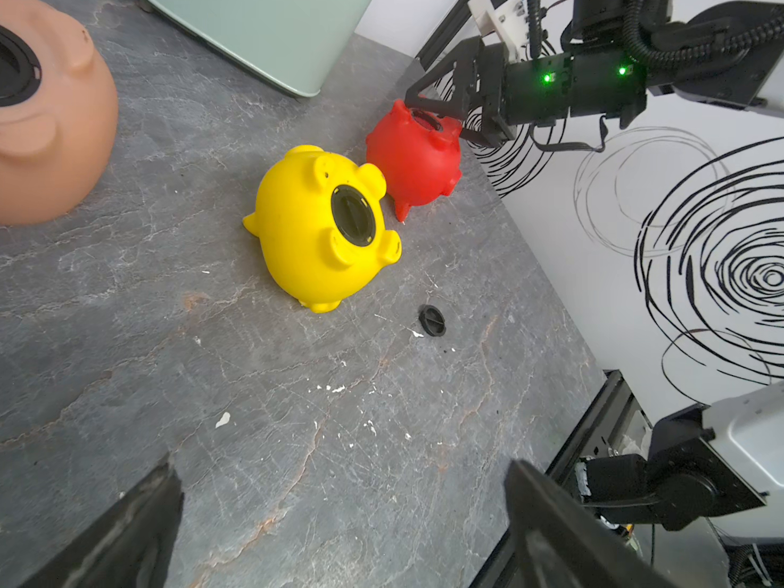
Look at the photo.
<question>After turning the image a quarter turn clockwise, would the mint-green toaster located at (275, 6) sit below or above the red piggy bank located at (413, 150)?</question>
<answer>above</answer>
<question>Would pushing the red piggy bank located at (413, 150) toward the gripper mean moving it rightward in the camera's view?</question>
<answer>no</answer>
